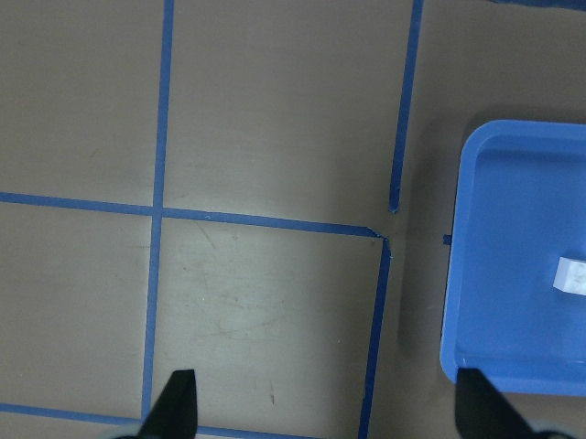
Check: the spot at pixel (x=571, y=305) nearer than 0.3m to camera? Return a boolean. False
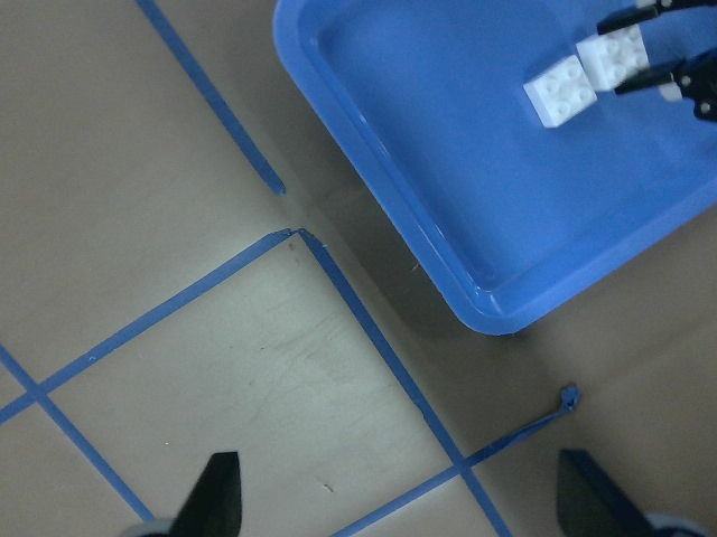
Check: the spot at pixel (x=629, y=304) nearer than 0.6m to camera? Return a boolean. True
